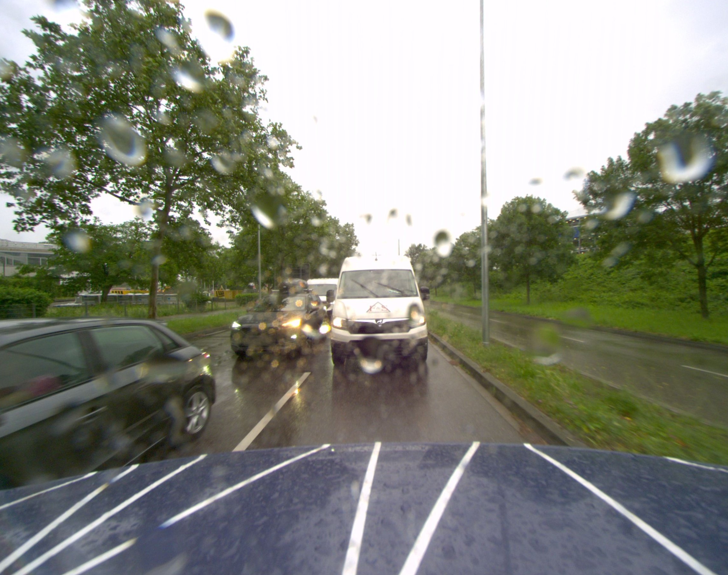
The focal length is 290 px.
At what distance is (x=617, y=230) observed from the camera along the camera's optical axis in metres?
12.6

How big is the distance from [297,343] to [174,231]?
11970 mm

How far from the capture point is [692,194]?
10.1 m

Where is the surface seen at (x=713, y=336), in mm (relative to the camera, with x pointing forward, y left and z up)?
(8438, -10890, -1522)

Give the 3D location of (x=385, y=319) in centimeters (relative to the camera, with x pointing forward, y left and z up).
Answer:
(546, -42, -61)

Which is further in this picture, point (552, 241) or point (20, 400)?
point (552, 241)

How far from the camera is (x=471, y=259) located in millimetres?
39961

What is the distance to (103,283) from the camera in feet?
86.1

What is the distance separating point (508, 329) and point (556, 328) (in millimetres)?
5087

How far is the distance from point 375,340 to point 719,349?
10.3m

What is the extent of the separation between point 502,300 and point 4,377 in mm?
36609

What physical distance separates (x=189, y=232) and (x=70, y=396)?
577 inches

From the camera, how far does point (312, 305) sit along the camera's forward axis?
30.1 ft

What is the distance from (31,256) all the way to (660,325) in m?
88.2

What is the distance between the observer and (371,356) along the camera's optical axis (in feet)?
17.8

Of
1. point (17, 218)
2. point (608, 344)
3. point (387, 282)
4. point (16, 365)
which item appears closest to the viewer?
point (16, 365)

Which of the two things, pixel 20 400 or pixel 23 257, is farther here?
pixel 23 257

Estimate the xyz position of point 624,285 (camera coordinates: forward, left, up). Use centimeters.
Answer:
(2246, -2113, 14)

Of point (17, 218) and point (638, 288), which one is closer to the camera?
point (17, 218)

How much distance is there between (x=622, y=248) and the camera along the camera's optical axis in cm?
1337

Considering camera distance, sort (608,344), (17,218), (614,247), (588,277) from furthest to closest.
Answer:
(588,277) > (614,247) > (608,344) > (17,218)

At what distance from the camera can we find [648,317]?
45.0 ft

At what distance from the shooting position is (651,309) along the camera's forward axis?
16420mm
